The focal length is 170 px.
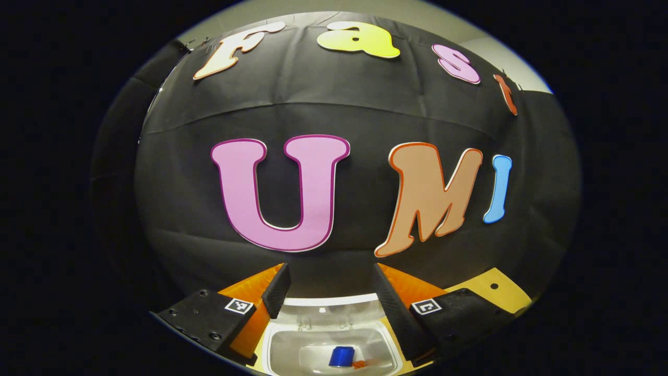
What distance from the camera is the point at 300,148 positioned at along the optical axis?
0.30m

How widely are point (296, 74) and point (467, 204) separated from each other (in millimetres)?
596

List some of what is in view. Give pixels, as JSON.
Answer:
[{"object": "pop can", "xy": [342, 356]}]

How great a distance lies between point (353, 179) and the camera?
1.067 ft

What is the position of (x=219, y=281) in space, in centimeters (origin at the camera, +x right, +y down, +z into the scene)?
(-37.3, 33.9, 36.0)

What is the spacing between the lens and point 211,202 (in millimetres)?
316

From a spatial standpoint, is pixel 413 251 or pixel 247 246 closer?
pixel 247 246

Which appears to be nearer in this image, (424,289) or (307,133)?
(424,289)

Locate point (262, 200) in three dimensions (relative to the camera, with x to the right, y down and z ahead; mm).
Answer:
(-151, 27, 326)

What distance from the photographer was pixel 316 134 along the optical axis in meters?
0.30

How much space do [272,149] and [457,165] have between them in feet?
1.41

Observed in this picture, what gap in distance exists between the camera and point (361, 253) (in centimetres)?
36.9

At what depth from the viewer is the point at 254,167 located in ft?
1.01

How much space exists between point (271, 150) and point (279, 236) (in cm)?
21.1

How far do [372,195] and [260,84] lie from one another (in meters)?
0.38

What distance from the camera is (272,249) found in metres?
0.35

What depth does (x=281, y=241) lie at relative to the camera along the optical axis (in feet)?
1.14

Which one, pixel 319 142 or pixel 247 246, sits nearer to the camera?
pixel 319 142
